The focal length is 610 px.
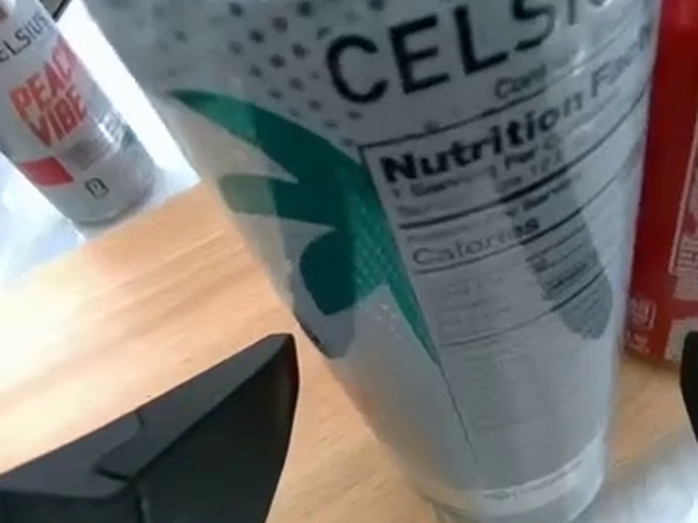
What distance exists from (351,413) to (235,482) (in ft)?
0.348

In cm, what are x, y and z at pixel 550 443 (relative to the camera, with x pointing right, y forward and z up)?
(3.5, 10.1, -3.1)

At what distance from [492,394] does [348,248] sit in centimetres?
3.6

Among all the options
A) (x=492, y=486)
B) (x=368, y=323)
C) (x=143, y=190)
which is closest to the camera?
(x=368, y=323)

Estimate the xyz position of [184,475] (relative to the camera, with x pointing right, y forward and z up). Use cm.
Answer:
(-1.7, 6.8, -2.3)

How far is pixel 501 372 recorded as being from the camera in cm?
8.0

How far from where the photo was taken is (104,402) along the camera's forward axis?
21.4cm

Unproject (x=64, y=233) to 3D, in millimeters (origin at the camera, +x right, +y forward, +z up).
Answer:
(-152, 357, 15)

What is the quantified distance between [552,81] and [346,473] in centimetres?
14.5

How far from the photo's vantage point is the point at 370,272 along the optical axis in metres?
0.066

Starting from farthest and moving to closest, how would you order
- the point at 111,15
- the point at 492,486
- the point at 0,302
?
1. the point at 0,302
2. the point at 492,486
3. the point at 111,15

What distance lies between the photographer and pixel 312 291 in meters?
0.074

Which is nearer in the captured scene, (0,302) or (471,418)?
(471,418)

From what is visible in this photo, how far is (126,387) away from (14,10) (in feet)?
0.563

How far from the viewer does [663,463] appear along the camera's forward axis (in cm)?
18.8

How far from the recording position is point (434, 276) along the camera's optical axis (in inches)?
2.55

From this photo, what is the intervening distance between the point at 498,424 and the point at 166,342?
0.156m

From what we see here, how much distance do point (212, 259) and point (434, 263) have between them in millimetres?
189

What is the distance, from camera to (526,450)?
0.333 ft

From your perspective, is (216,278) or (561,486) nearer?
(561,486)

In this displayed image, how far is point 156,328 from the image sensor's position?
22.8 centimetres

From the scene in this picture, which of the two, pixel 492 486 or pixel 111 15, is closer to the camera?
pixel 111 15

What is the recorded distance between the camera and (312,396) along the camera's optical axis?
19.2 centimetres
